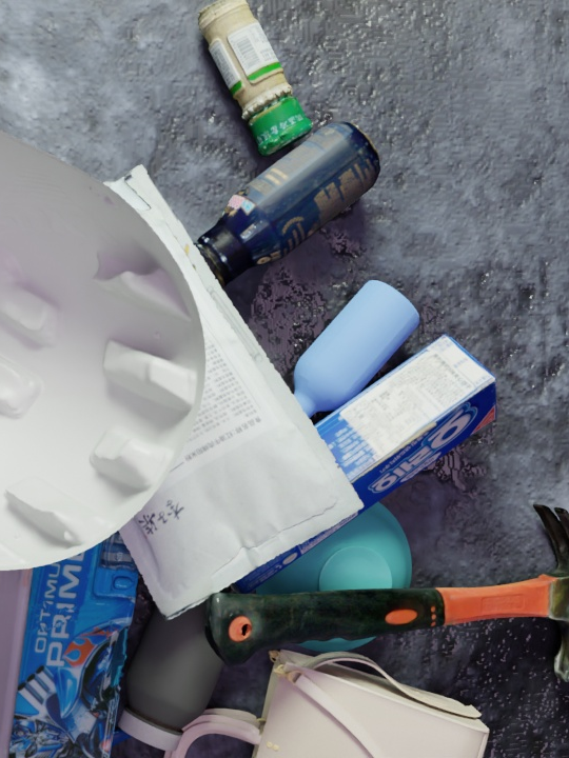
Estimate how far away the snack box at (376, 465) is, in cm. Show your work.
Opposite edges: (234, 584), (495, 402)
True size ~ 22.2 cm
Size in pixels = sqrt((495 - 234)**2 + (584 - 402)**2) = 318 px
Focal length ~ 970 px
Depth = focal length * true size / size in pixels = 970 * 22.2 / 318 = 67.7 cm
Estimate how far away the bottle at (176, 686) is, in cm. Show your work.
Opposite edges: (203, 604), (142, 742)
True size ~ 10.4 cm
Size in pixels = sqrt((203 - 142)**2 + (742 - 604)**2) = 151 px
Depth = focal length * true size / size in pixels = 970 * 10.4 / 151 = 66.8 cm
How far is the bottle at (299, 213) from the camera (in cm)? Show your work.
Opposite edges: (208, 265), (369, 138)
True size ~ 14.3 cm
Size in pixels = sqrt((369 - 208)**2 + (265 - 138)**2) = 205 px
Depth = focal length * true size / size in pixels = 970 * 14.3 / 205 = 67.7 cm
